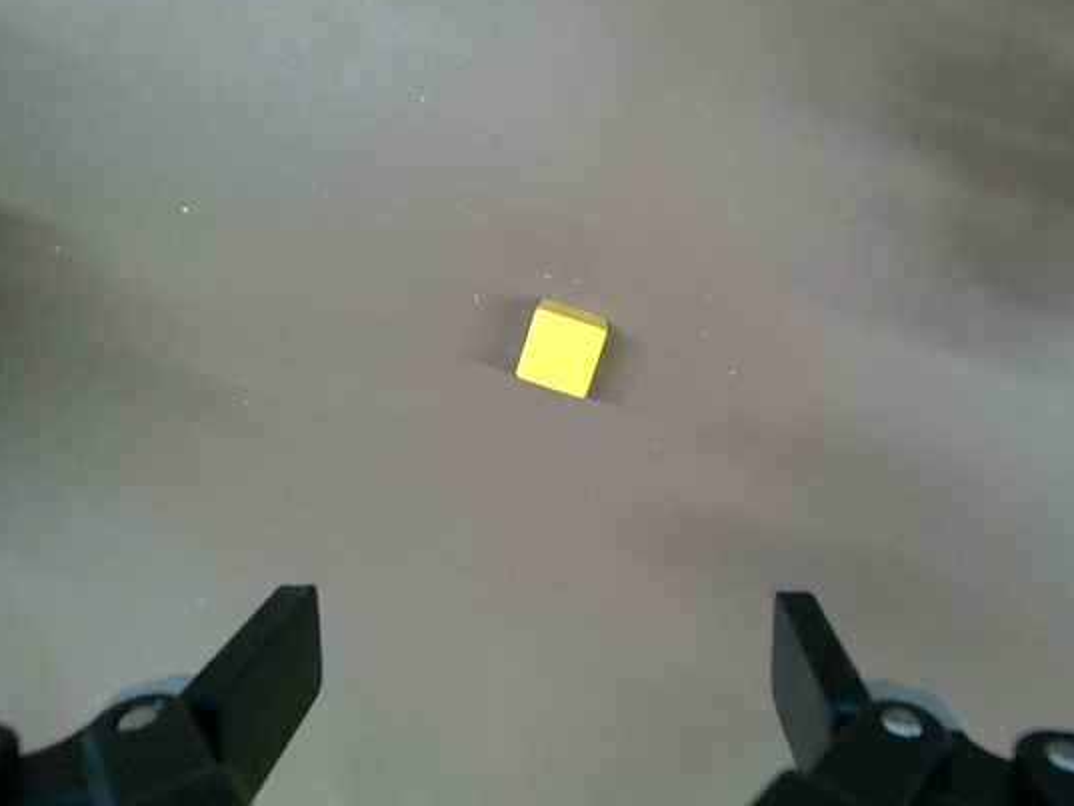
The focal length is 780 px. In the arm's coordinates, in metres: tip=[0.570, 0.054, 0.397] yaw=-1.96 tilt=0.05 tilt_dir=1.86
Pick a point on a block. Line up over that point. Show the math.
Block: at (563, 349)
Where the gripper would land: (604, 340)
Error right in the image ≈ -0.027 m
Error up in the image ≈ -0.005 m
Image right, in the arm's axes = (cos(yaw), sin(yaw)) = (cos(-1.96), sin(-1.96)) = (-0.379, -0.925)
Image up, in the arm's axes = (-sin(yaw), cos(yaw)) = (0.925, -0.379)
Move = error right * image right + error up * image up = -0.027 * (-0.379, -0.925) + (-0.005) * (0.925, -0.379) = (0.006, 0.027) m
Goal = tip + move = (0.570, 0.054) + (0.006, 0.027) = (0.576, 0.081) m
Distance to move = sqrt(0.006^2 + 0.027^2) = 0.028 m
Lined up already (within 0.02 m)? 0.028 >= 0.02, so no
